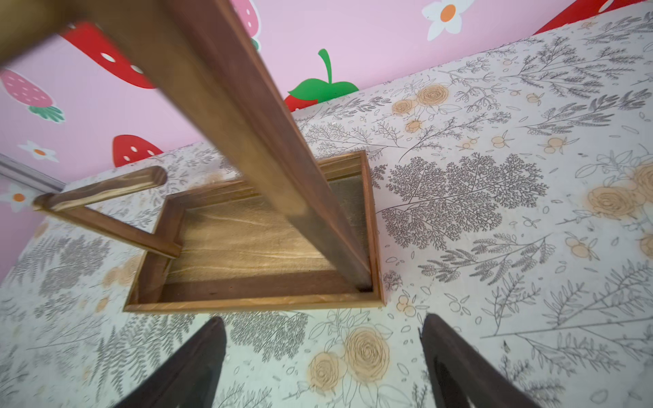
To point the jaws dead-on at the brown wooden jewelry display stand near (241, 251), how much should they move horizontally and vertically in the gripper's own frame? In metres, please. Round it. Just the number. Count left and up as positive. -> (+0.11, -0.10)
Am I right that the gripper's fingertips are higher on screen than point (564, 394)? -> yes
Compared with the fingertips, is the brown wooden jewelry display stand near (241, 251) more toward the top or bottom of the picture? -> top
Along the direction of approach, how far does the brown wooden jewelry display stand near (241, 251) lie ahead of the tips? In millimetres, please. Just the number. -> 177
